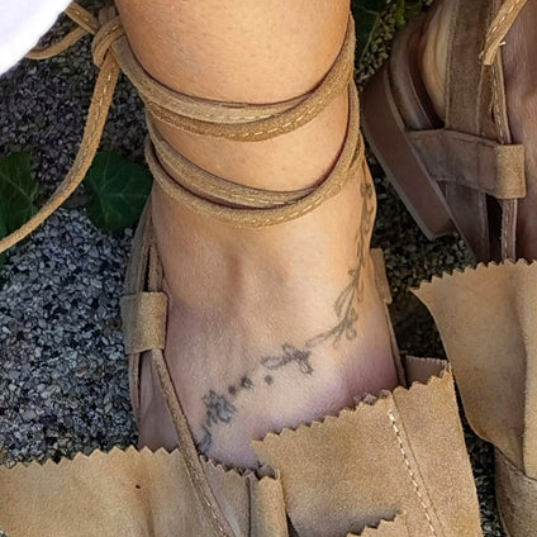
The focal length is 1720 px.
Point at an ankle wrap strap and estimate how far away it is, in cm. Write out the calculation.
Pixel: (196, 122)
Edges: (29, 53), (360, 148)
Apparent span = √((360 − 29)² + (148 − 53)²) = 344 px
Physical span ≈ 8.4 cm
Depth = focal length × physical span ÷ apparent span = 1720 × 8.4 ÷ 344 = 42.0 cm
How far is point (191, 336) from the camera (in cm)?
47.9
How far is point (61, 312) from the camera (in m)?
0.55
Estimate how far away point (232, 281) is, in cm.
46.3
